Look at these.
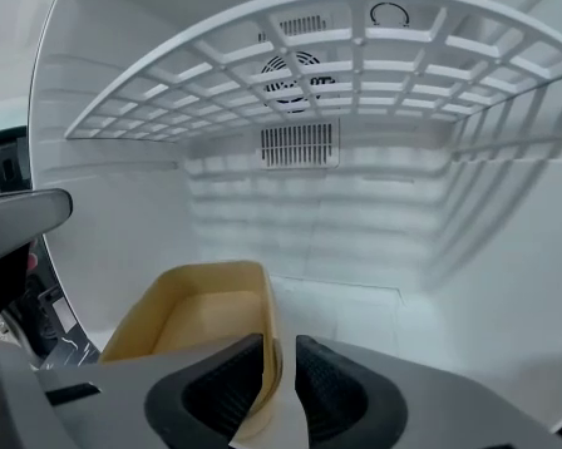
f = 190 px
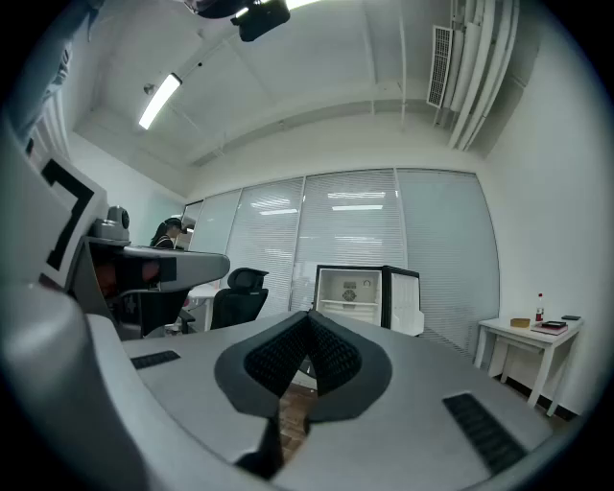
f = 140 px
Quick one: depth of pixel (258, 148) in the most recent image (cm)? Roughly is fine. 237 centimeters
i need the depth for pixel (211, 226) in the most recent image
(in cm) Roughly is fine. 228 centimeters
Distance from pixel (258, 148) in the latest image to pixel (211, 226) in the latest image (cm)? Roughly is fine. 169 centimeters
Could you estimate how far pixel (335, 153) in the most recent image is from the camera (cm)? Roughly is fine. 176 centimeters
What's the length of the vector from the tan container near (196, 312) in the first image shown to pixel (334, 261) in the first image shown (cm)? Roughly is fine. 18 centimeters
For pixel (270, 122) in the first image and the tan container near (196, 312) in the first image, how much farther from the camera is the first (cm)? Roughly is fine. 5 centimeters
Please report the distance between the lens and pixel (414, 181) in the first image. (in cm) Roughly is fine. 19 centimeters
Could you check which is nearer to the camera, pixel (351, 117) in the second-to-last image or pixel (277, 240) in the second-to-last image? pixel (351, 117) in the second-to-last image
